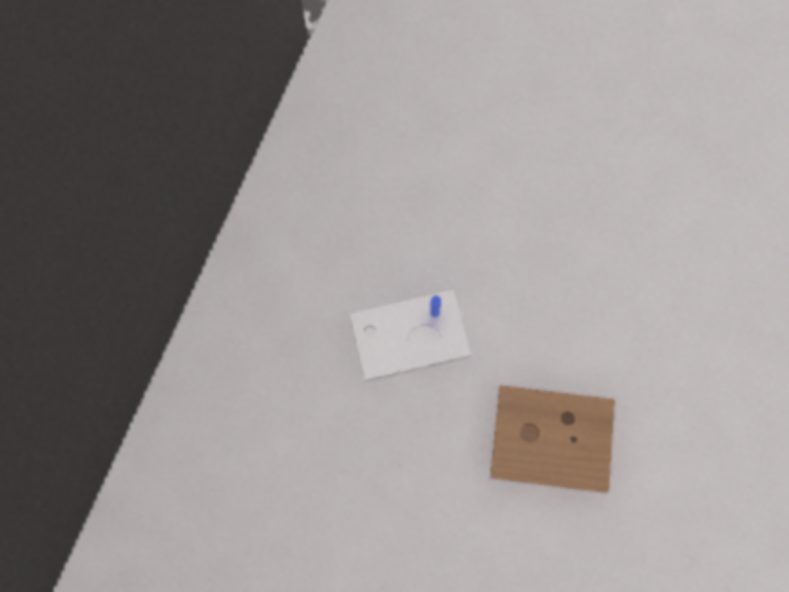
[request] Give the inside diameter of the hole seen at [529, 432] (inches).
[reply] approximately 0.7 inches
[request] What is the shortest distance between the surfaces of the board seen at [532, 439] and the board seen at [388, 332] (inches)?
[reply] approximately 1.6 inches
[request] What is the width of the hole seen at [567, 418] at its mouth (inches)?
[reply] approximately 0.5 inches
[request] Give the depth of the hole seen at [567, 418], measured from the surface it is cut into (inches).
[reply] approximately 0.4 inches
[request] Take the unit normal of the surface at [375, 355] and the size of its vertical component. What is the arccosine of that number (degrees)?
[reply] approximately 0 degrees
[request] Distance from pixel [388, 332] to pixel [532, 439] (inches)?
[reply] approximately 6.9 inches
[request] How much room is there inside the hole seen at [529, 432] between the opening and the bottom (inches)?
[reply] approximately 0.3 inches
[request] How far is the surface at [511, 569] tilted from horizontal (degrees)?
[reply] approximately 0 degrees
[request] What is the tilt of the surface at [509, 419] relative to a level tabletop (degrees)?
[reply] approximately 1 degree
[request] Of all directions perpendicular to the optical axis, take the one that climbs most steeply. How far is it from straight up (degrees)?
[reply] approximately 74 degrees
